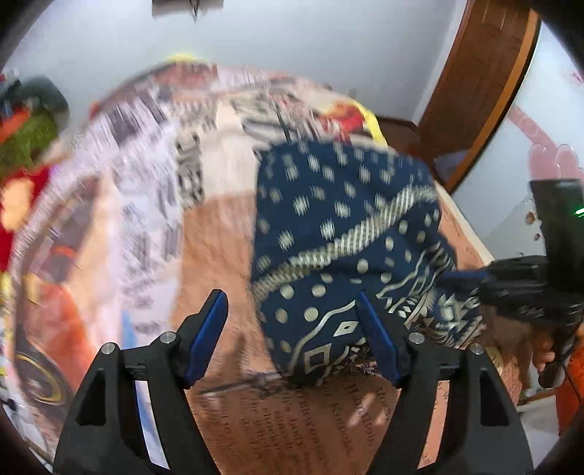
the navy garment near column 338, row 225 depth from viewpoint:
6.3 in
